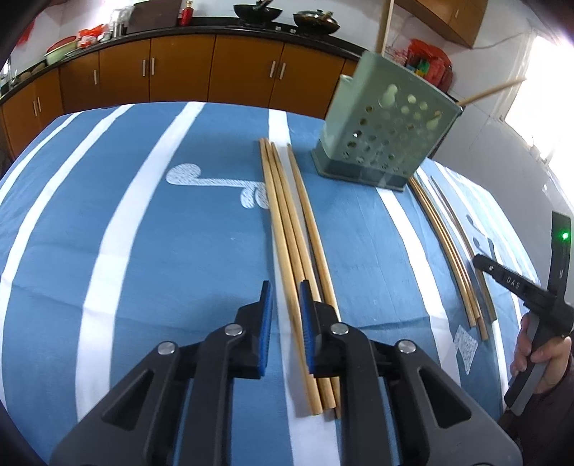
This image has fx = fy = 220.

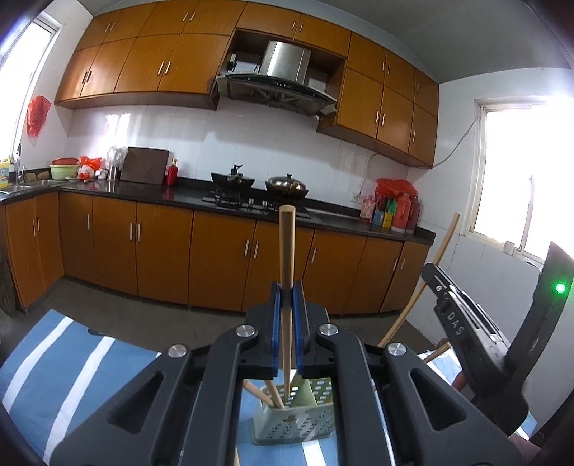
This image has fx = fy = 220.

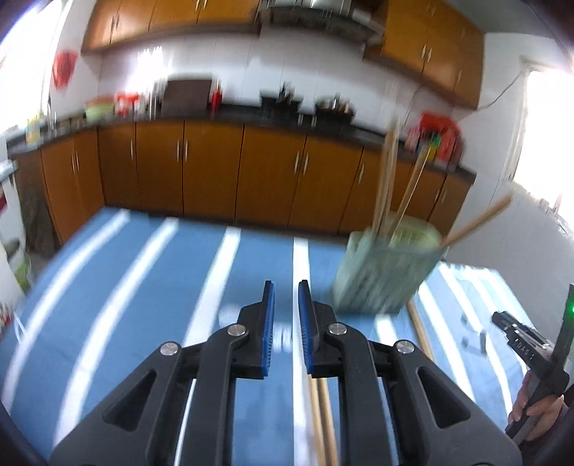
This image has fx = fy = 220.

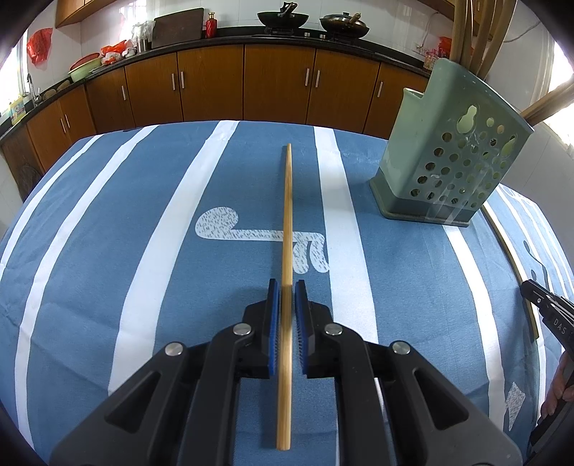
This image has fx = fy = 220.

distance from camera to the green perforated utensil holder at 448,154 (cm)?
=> 13
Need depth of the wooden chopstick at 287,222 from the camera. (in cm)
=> 16
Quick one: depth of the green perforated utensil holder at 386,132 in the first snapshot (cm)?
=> 19
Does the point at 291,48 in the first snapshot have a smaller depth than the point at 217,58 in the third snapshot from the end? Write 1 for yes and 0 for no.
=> 1
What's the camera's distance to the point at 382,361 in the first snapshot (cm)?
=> 7
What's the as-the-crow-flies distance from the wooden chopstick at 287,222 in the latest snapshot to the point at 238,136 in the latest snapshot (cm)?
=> 15
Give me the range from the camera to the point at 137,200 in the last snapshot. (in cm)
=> 17
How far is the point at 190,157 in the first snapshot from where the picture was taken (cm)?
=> 20
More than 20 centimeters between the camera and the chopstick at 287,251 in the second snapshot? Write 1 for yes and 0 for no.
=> 0
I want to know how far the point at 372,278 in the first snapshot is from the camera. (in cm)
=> 17
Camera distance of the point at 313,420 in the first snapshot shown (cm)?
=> 9
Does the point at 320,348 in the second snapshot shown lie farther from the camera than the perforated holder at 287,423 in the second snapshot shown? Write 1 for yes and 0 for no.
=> 0
